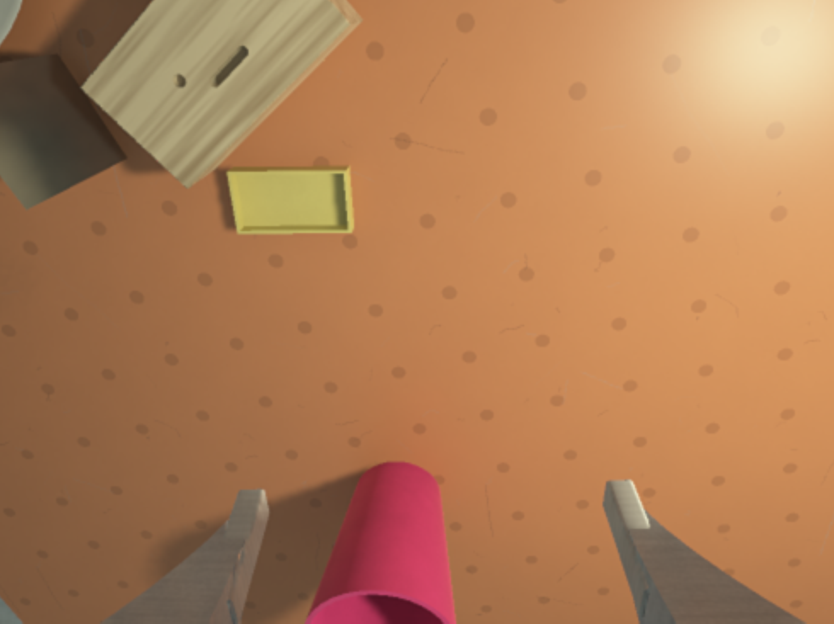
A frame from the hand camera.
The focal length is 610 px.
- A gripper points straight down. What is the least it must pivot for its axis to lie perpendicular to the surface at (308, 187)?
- approx. 0°
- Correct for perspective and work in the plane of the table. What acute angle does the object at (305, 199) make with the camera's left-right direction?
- approx. 2°
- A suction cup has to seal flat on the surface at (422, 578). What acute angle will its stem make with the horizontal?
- approx. 7°
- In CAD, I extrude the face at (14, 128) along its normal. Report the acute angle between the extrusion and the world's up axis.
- approx. 90°
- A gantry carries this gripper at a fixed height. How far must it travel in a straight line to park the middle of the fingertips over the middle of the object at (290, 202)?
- approx. 9 centimetres
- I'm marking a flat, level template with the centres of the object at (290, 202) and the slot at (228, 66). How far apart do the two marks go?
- approx. 7 centimetres
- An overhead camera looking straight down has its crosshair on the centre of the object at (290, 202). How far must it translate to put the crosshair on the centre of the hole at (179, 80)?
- approx. 8 centimetres
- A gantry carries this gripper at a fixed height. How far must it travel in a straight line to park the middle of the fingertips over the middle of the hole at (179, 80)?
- approx. 14 centimetres
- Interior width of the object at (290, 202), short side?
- approx. 3 centimetres
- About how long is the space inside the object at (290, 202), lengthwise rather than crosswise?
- approx. 6 centimetres
